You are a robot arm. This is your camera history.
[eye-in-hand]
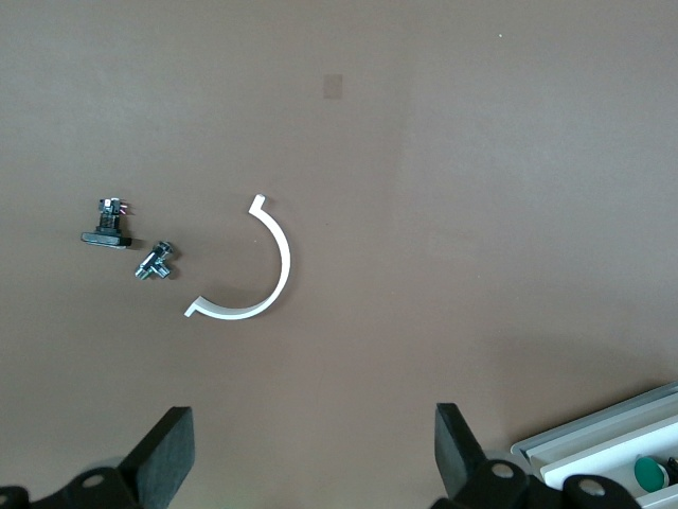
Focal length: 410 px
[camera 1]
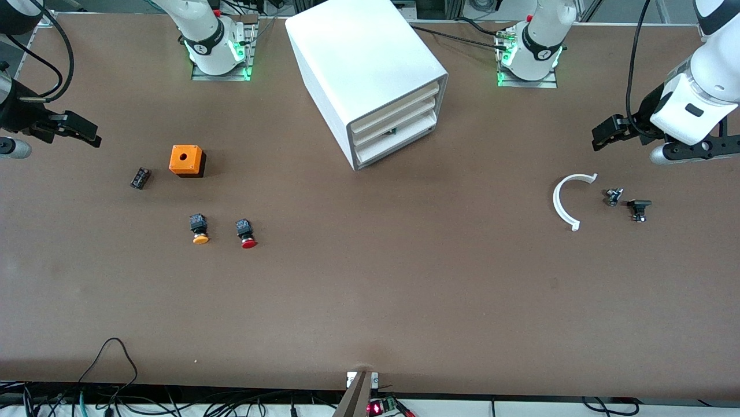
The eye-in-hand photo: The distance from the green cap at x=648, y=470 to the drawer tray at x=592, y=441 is seven centimetres.
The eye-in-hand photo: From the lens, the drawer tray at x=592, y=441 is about fifty-six centimetres away.
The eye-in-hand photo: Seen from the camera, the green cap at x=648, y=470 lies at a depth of fifty-three centimetres.
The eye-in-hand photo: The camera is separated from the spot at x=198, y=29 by fifty-one centimetres.
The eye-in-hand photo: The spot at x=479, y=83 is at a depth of fifty-one centimetres.
